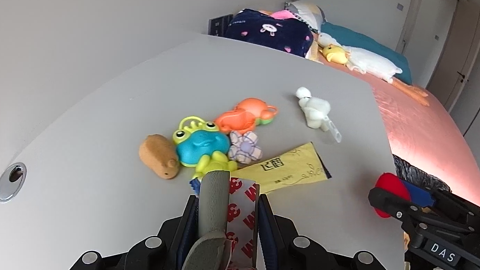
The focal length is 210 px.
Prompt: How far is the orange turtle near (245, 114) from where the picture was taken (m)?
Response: Roughly 0.246 metres from the viewpoint.

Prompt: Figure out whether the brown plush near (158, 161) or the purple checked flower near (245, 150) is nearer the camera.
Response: It looks like the brown plush is nearer.

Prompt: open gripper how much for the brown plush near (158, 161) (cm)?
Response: Something like 4.4 centimetres.

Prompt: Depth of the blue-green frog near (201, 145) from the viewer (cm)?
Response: Depth: 19.8 centimetres.

